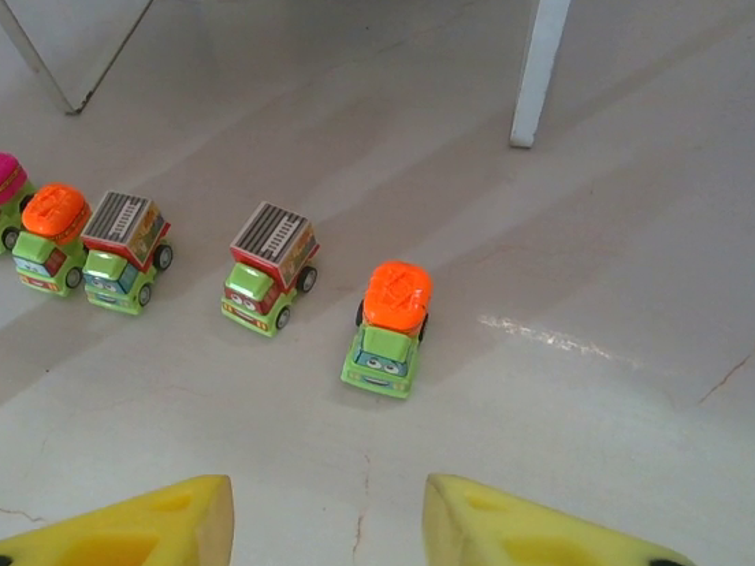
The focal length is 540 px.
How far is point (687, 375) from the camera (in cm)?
21.8
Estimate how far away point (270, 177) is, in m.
0.300
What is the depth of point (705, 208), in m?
0.253
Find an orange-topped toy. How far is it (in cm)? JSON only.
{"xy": [380, 364], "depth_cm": 21.3}
